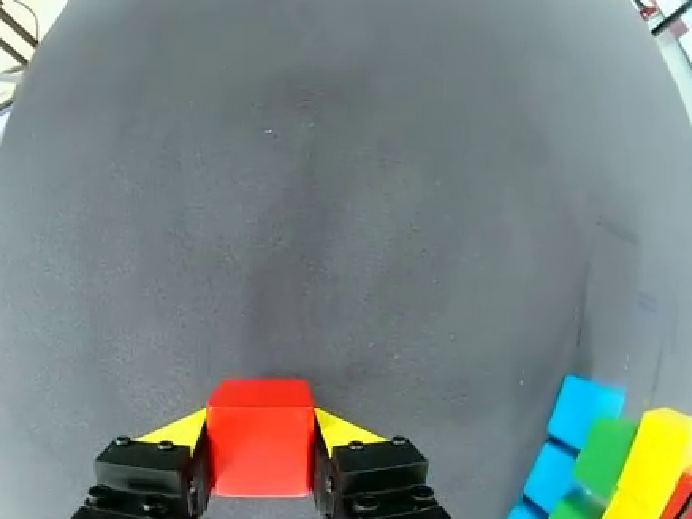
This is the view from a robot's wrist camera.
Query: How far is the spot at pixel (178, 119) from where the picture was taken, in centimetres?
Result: 11.7
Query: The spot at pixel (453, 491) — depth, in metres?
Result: 0.120
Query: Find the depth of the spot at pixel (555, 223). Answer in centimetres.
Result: 13.9
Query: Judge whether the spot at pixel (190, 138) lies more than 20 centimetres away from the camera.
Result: no
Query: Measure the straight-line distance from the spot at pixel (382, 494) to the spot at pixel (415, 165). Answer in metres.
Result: 0.114
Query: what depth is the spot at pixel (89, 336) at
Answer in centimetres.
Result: 10.4
